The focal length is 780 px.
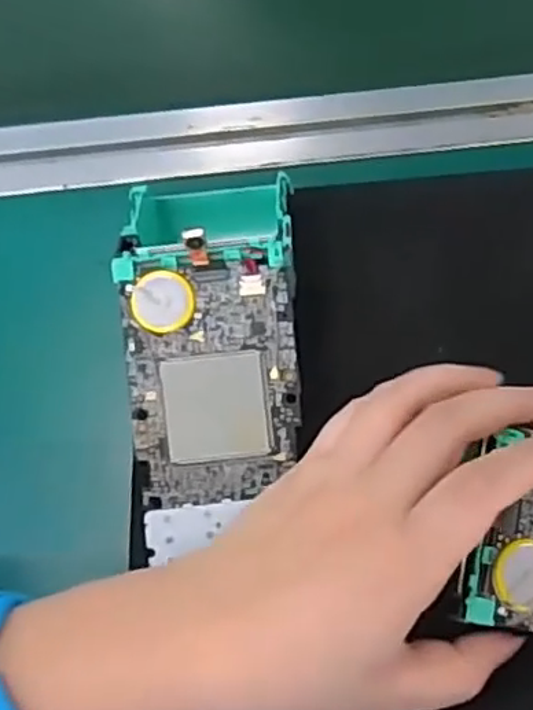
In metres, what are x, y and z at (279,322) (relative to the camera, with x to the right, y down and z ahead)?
(0.007, -0.014, 0.314)

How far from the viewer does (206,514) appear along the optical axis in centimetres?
31.9

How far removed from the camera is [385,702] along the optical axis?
25.9 cm

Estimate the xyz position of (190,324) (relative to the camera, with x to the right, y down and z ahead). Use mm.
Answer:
(-28, -13, 319)

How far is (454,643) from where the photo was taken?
269 mm

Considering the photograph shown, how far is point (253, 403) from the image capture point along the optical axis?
1.036ft

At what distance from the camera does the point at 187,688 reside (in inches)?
10.42

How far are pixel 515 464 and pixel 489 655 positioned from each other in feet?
0.256

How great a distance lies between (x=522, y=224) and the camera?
351 millimetres

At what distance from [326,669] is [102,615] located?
75mm

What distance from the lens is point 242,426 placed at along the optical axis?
1.038 ft

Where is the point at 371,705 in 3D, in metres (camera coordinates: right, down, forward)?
(0.036, 0.116, 0.260)

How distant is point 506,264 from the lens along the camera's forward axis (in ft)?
1.152

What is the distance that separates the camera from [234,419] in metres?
0.317

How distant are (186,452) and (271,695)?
0.098 metres
